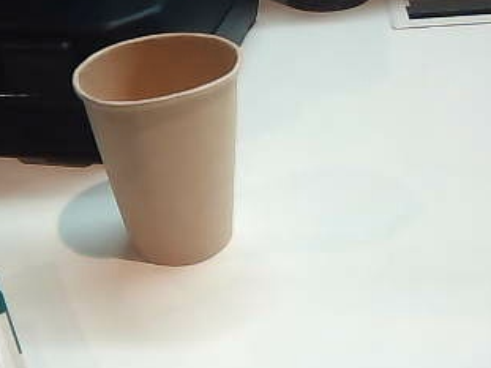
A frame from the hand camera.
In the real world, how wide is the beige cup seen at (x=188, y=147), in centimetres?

6.0

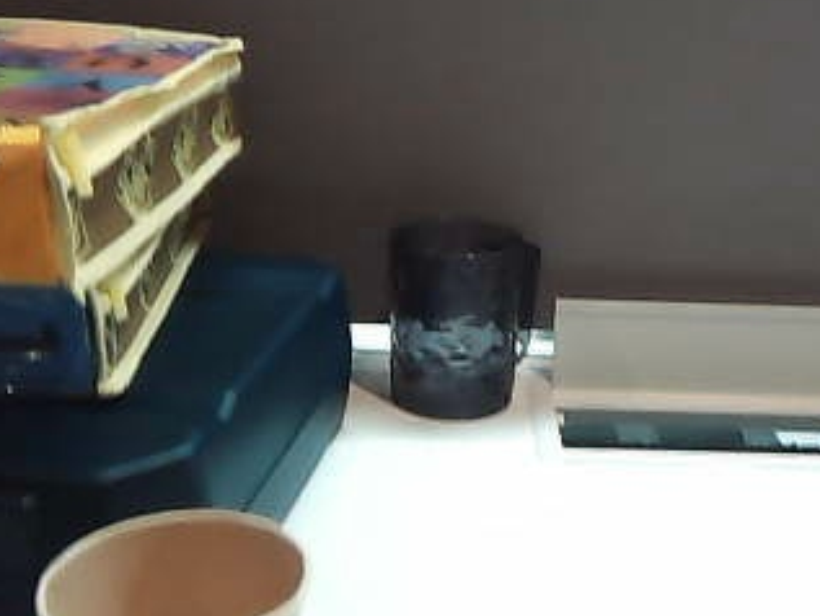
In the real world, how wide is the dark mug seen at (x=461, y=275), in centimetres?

8.5

